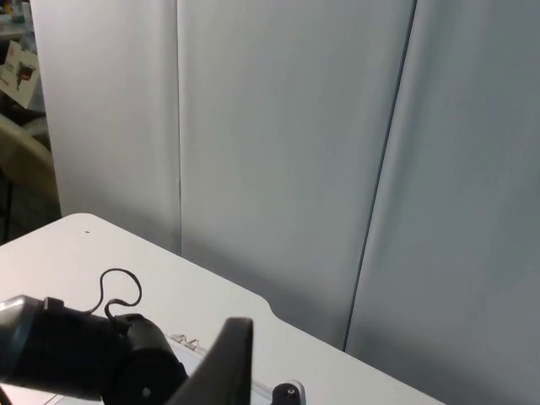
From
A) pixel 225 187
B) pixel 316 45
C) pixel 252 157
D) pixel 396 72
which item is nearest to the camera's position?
pixel 396 72

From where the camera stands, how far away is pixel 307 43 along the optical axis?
70.5 centimetres

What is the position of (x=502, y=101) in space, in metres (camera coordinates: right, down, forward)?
(0.266, -0.133, 0.594)

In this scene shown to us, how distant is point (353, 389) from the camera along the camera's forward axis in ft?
2.458

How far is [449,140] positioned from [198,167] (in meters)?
0.451

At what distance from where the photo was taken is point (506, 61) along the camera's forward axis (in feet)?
1.888

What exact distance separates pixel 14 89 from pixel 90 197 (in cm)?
90.1

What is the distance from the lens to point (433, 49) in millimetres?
615

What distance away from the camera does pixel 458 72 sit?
0.609 metres

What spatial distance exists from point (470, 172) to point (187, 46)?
0.474 meters

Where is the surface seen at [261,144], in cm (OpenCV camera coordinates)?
(-1.2, -11.7, 82.1)

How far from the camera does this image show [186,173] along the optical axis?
0.953 metres

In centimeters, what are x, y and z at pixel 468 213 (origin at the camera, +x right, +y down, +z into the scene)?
(25.8, -0.6, 67.0)

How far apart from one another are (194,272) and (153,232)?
184 millimetres

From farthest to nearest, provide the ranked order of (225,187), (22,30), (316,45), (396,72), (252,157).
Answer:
(22,30), (225,187), (252,157), (316,45), (396,72)

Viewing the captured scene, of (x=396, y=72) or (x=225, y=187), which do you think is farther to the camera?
(x=225, y=187)

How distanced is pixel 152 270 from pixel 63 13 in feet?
1.650

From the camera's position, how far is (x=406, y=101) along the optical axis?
658mm

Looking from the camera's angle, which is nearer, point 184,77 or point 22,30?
point 184,77

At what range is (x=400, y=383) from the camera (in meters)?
0.769

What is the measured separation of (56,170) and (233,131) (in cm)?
55.4

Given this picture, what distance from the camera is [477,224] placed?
26.32 inches

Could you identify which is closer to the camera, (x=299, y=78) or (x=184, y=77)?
(x=299, y=78)
